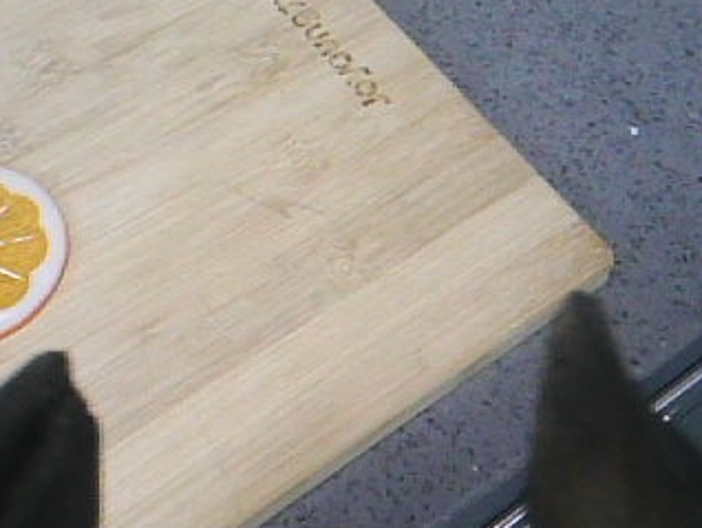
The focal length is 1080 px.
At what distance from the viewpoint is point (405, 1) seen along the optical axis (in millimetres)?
387

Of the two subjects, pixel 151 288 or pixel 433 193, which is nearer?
pixel 151 288

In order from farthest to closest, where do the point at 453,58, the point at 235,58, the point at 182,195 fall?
the point at 453,58, the point at 235,58, the point at 182,195

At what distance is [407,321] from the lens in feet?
1.010

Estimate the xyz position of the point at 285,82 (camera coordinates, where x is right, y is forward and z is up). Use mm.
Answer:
(-21, 345, 58)

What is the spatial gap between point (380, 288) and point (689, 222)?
0.108 meters

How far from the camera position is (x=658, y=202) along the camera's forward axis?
35.1 cm

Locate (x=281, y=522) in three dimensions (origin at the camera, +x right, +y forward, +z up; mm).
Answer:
(-19, 293, -68)

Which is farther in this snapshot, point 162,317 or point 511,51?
point 511,51

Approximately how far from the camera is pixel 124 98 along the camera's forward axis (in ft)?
1.111

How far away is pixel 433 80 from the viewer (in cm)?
34.9

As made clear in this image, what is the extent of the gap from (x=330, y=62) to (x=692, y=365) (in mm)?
150

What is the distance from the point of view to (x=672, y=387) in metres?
0.349

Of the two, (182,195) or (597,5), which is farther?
(597,5)

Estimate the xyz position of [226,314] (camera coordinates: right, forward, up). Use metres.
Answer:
(-0.035, 0.305, -0.014)

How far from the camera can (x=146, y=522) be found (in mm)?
276

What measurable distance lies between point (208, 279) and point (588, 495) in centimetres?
21.5

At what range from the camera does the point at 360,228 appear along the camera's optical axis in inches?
12.64

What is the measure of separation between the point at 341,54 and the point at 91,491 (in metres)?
0.250

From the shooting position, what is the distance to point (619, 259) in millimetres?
339

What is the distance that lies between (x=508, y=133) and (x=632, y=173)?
0.138ft

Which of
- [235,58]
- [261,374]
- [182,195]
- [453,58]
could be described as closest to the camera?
[261,374]

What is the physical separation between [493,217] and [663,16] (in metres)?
0.122
